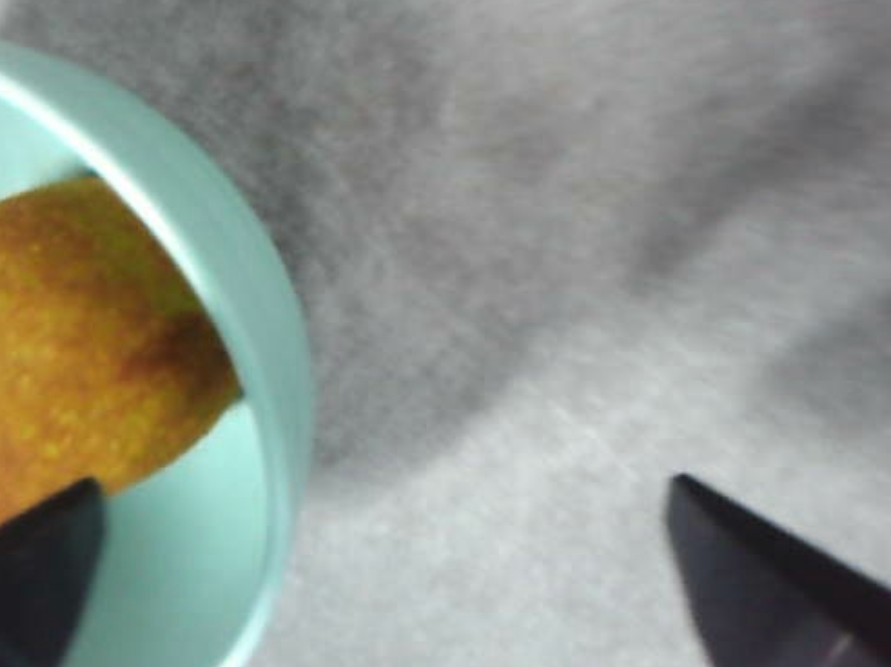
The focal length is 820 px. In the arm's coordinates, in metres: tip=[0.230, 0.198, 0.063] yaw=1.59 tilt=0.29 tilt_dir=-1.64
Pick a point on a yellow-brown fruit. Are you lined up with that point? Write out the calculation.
Yellow-brown fruit: at (33, 352)
Going straight down, the gripper lands at: (446, 391)
Offset right in the image ≈ -0.055 m
Offset up in the image ≈ 0.019 m
Image right, in the arm's axes = (cos(yaw), sin(yaw)) = (cos(1.59), sin(1.59)) = (-0.019, 1.000)
Image up, in the arm's axes = (-sin(yaw), cos(yaw)) = (-1.000, -0.019)
Move = offset right · image right + offset up · image up = -0.055 · (-0.019, 1.000) + 0.019 · (-1.000, -0.019) = (-0.018, -0.055) m
Goal = tip + move = (0.230, 0.198) + (-0.018, -0.055) = (0.212, 0.143) m
Distance to move = √((-0.018)² + (-0.055)²) = 0.058 m
Lined up (within 0.02 m)? 0.058 ≥ 0.02, so no
